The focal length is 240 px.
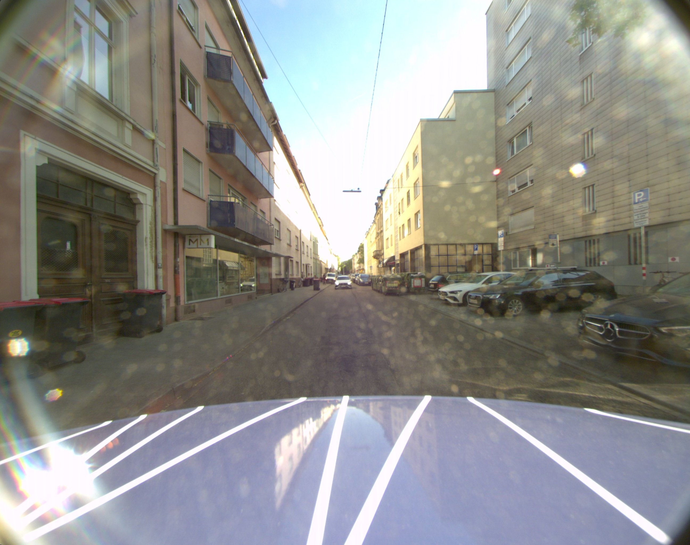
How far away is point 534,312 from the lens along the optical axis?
788 cm

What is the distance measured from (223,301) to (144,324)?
184 inches

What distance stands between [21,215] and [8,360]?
231 cm

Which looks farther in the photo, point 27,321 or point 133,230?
point 133,230

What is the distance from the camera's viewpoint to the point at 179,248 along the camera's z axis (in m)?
7.42

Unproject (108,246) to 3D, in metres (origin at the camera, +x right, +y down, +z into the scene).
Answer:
(-5.35, -0.65, 5.44)

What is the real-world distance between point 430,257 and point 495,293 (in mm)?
11566

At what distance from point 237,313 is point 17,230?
629 centimetres

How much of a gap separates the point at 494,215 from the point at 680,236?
1101 cm

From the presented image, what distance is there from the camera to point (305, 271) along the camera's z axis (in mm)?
31294

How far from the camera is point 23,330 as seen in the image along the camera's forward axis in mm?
3162

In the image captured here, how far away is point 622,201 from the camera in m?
10.7

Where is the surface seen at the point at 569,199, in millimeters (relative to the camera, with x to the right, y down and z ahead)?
(12193, -4134, 13220)

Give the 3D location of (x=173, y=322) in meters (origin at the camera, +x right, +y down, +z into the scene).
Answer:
(-5.03, 1.36, 7.04)

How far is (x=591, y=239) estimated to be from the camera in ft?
40.1

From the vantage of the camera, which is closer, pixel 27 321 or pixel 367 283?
pixel 27 321

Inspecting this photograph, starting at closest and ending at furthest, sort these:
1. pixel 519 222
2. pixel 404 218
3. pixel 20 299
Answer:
1. pixel 20 299
2. pixel 519 222
3. pixel 404 218

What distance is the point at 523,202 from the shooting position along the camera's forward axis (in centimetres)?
1665

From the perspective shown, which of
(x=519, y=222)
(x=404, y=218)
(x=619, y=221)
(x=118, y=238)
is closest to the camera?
(x=118, y=238)

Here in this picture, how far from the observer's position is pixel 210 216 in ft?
29.2

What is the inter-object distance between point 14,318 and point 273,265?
14.1 metres

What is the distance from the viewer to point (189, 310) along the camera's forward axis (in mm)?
7916

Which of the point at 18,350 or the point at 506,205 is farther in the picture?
the point at 506,205
